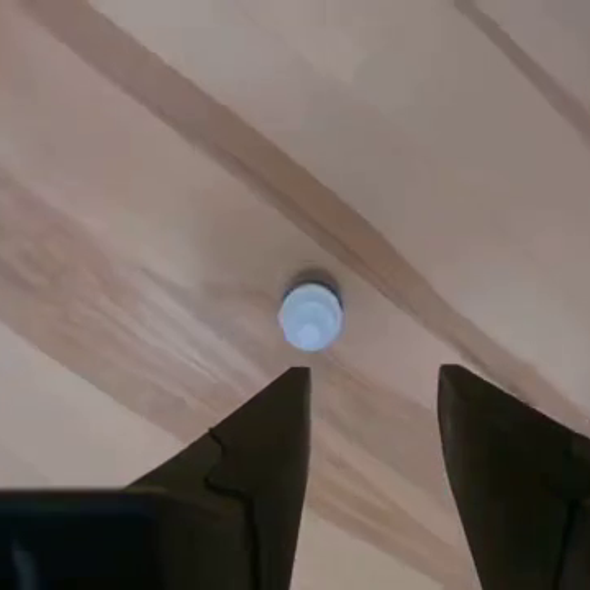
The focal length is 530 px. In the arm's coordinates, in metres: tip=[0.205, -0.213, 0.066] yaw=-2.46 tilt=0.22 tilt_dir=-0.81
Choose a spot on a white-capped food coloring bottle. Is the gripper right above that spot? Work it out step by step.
White-capped food coloring bottle: pixel (312, 317)
Where the gripper would land: (364, 327)
Offset right in the picture ≈ -0.016 m
Offset up in the picture ≈ 0.008 m
Picture right, in the arm's axes = (cos(yaw), sin(yaw)) = (cos(-2.46), sin(-2.46)) = (-0.777, -0.630)
Picture up, in the arm's axes = (-sin(yaw), cos(yaw)) = (0.630, -0.777)
Move = offset right * picture right + offset up * picture up = -0.016 * (-0.777, -0.630) + 0.008 * (0.630, -0.777) = (0.017, 0.004) m
New position = tip + move = (0.205, -0.213) + (0.017, 0.004) = (0.222, -0.209) m
Distance to move = sqrt(0.017^2 + 0.004^2) = 0.017 m
Lined up (within 0.02 m)? 0.017 < 0.02, so yes
